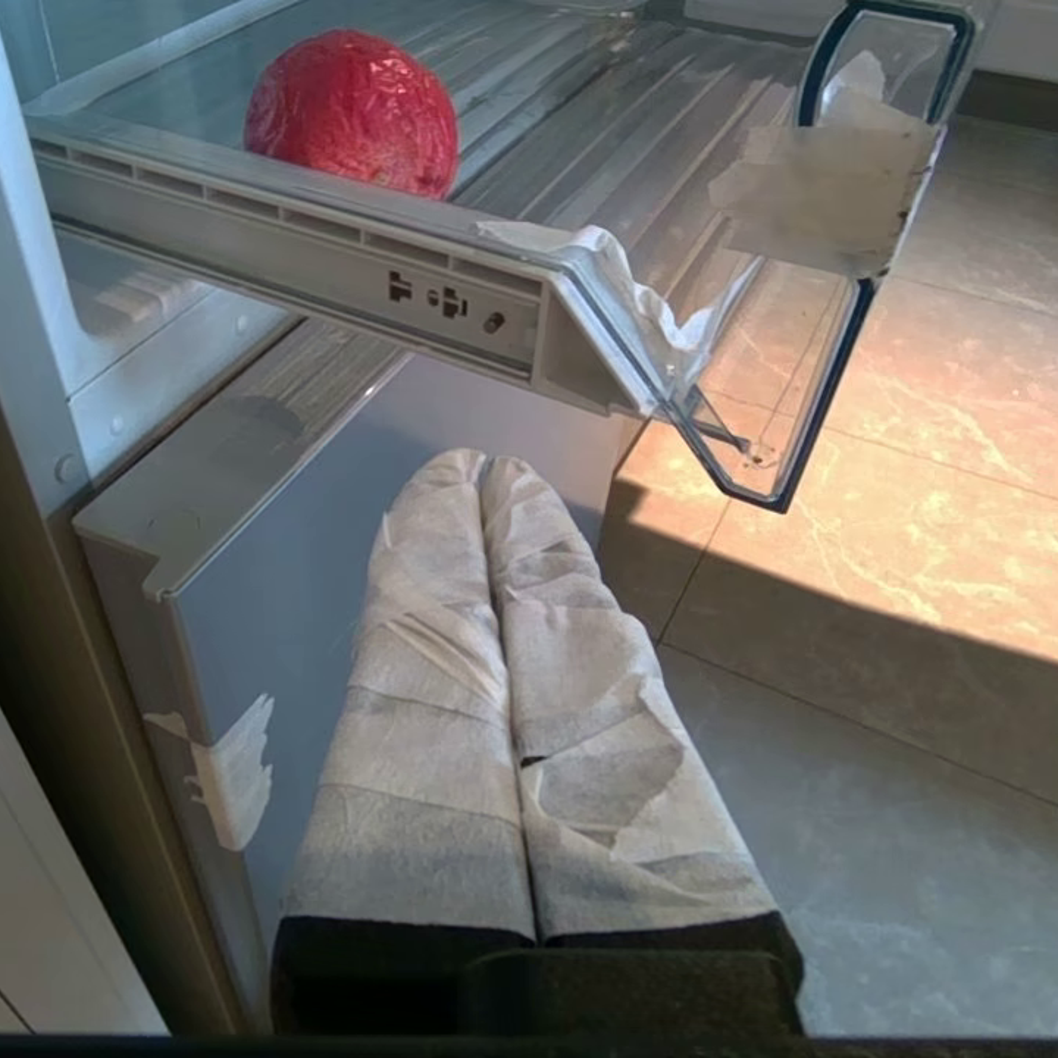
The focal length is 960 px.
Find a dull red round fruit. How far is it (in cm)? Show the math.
Location: (351, 108)
Opposite edges: (259, 81), (456, 130)
Size in pixels = √((456 - 259)² + (130 - 81)²) = 203 px
Physical size ≈ 7.0 cm
Distance = focal length · physical size / size in pixels = 960 · 7.0 / 203 = 33.1 cm
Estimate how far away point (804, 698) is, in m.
1.290
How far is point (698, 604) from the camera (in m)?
1.404
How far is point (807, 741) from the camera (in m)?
1.243
